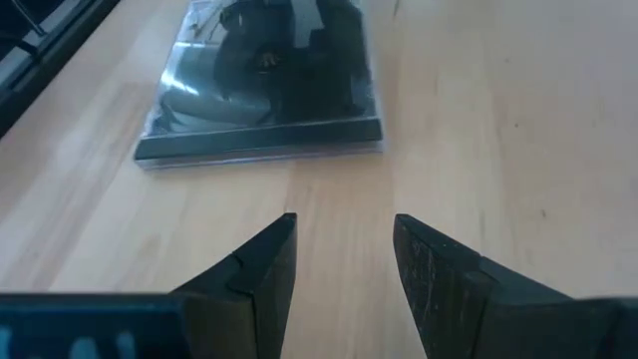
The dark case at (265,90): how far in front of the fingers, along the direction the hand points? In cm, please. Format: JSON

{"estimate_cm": 7.7}

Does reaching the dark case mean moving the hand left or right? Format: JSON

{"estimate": "left"}

